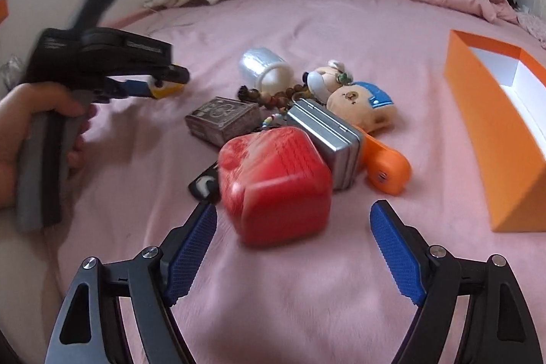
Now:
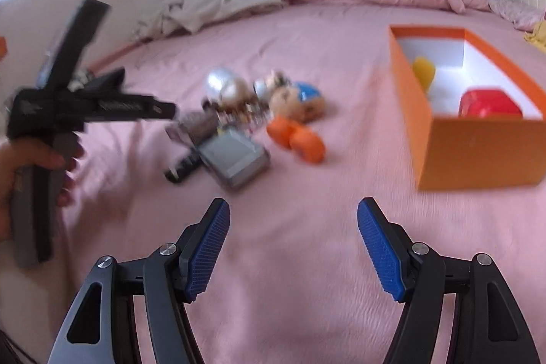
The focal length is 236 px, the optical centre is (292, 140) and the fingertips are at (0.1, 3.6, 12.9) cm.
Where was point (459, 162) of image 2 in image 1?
[540, 209]
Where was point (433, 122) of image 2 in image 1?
[545, 167]
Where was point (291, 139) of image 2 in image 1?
[371, 158]
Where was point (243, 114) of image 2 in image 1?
[289, 109]
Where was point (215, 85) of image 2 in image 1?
[252, 69]
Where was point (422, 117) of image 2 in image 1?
[522, 153]
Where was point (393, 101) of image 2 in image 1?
[456, 115]
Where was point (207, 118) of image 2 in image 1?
[245, 112]
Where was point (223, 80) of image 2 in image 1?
[264, 64]
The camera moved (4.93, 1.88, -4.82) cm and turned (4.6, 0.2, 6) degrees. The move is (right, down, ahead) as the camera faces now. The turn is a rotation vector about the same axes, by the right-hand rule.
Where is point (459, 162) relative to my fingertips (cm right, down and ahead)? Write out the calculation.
In image 1: (540, 209)
Lens distortion: too large to triangulate
Depth by eye ≈ 12.3 cm
Right of the camera ≈ 10.7 cm
Down from the camera ≈ 1.4 cm
Offset = (right, down, depth) − fingertips = (10.7, 1.4, 12.3) − (0.1, 3.6, 12.9) = (10.6, -2.2, -0.6) cm
Would closing now pinch that exact spot? no
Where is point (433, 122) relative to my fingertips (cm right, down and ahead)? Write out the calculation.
In image 1: (545, 167)
Lens distortion: too large to triangulate
Depth by eye ≈ 11.2 cm
Right of the camera ≈ 7.8 cm
Down from the camera ≈ -1.0 cm
Offset = (right, down, depth) − fingertips = (7.8, -1.0, 11.2) − (0.1, 3.6, 12.9) = (7.7, -4.6, -1.7) cm
Would closing now pinch that exact spot? no
